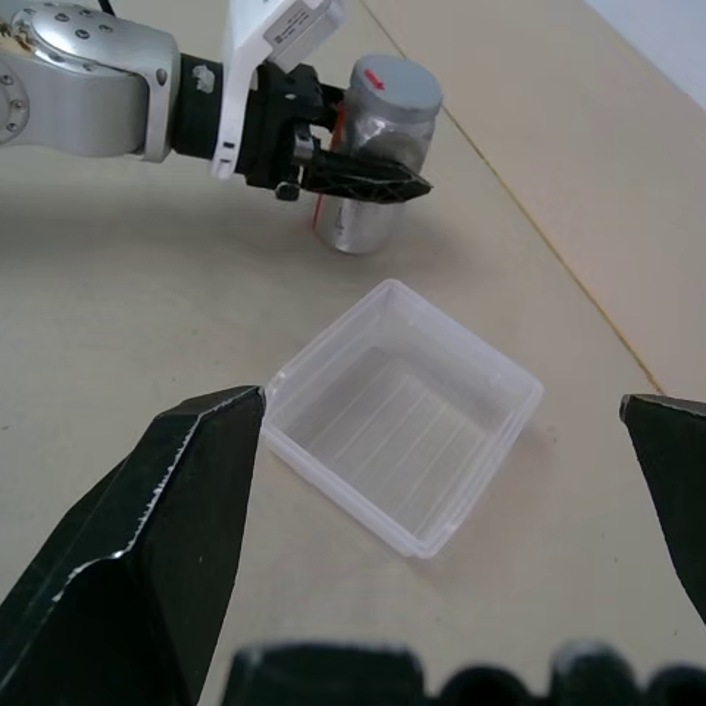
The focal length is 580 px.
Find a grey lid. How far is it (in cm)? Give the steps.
Location: (391, 87)
Endpoints: (352, 72), (440, 105)
Apparent size = sqrt((440 - 352)**2 + (105 - 72)**2) = 94 px
Actual size ~ 4.9 cm
Depth = focal length * actual size / apparent size = 580 * 4.9 / 94 = 30.2 cm
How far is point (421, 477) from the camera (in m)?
0.29
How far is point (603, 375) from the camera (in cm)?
36.7
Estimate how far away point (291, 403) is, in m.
0.29
